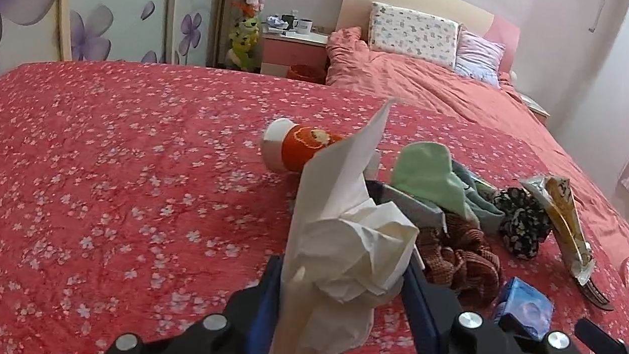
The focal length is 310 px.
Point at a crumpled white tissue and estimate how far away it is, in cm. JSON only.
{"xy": [346, 258], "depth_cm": 9.8}
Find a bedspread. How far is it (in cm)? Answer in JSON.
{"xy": [95, 188], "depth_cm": 21.0}
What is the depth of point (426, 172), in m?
0.239
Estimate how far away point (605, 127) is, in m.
2.119
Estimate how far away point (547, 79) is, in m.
2.377
